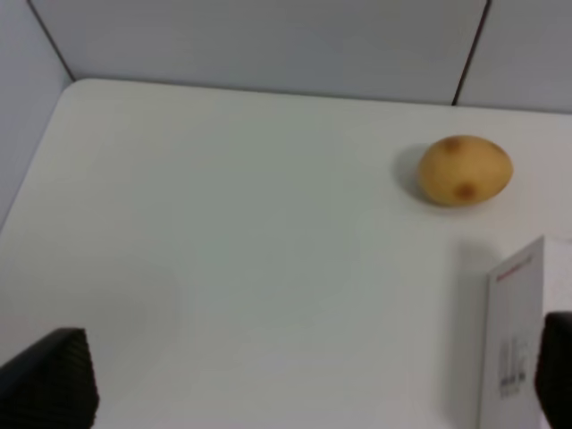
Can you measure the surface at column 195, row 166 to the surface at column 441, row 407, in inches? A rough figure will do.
About 11 in, straight-line.
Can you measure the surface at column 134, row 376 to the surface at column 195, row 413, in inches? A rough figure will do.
About 2 in, straight-line.
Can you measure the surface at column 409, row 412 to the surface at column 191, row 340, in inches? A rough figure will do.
About 6 in, straight-line.
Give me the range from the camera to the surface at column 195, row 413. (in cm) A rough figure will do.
Estimated at 37 cm.
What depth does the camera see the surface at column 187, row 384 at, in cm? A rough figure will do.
The depth is 38 cm.
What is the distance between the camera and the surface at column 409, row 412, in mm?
Roughly 377 mm.
